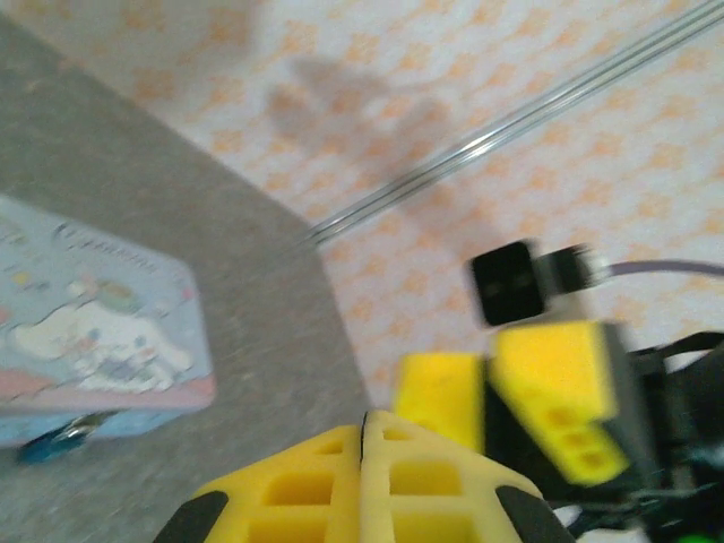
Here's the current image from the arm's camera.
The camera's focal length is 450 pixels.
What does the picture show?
Yellow gripper fingers are over a grey surface with a light blue cartoon box on it, while another yellow and black device sits in front of a wall with an orange floral pattern.

What is the distance between the camera and the surface at [330, 97] in m?
0.693 meters.

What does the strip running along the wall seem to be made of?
It seems to be made of shiny metal.

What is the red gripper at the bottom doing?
The gripper at the bottom is yellow, not red, and its fingers appear closed together.

Is it the case that the tin at [96, 318] is closer to the camera than the surface at [220, 276]? (yes/no)
Yes.

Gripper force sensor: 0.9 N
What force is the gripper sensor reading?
0.9 N

